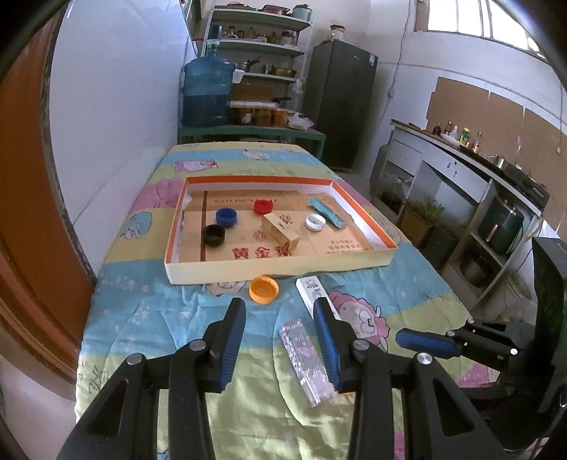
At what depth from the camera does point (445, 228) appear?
3.619 ft

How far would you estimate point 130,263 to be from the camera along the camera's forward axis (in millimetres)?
222

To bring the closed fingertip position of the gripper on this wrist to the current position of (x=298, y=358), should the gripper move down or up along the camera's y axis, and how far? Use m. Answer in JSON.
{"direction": "down", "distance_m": 0.055}

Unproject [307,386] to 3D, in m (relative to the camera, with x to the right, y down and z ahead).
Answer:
(0.021, 0.109, 0.144)

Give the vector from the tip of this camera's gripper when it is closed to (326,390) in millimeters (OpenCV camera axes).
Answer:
(36, 78, 11)

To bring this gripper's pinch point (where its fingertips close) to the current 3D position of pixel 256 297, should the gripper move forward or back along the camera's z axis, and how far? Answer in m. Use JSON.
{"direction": "forward", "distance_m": 0.081}

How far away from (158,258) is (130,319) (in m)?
0.091

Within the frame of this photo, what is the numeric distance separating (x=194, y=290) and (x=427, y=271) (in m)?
0.345

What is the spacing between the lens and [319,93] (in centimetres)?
171.3

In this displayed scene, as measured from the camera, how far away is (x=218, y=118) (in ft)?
3.058

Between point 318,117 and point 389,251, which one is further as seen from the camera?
point 318,117

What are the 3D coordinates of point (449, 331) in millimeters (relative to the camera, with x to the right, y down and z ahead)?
(135, 68, 125)

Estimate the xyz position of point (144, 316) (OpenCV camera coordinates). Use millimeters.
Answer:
(-135, 69, 176)

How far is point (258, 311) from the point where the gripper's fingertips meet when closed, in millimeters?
87

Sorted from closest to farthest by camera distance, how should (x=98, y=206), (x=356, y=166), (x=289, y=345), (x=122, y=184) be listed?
(x=289, y=345) → (x=98, y=206) → (x=122, y=184) → (x=356, y=166)

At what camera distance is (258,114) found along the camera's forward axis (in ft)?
3.335

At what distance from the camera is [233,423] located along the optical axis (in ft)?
0.400

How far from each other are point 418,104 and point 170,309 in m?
2.341

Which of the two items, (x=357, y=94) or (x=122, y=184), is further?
(x=357, y=94)

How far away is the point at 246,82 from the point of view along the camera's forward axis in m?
1.745

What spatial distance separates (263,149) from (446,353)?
28.88 inches

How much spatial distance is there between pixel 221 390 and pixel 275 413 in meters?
0.106

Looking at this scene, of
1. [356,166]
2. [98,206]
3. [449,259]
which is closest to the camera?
[98,206]

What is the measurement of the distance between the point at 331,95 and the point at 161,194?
2059mm

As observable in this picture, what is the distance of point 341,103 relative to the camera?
1784mm

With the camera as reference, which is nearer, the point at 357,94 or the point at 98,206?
the point at 98,206

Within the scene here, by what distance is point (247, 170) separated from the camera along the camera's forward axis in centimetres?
48.9
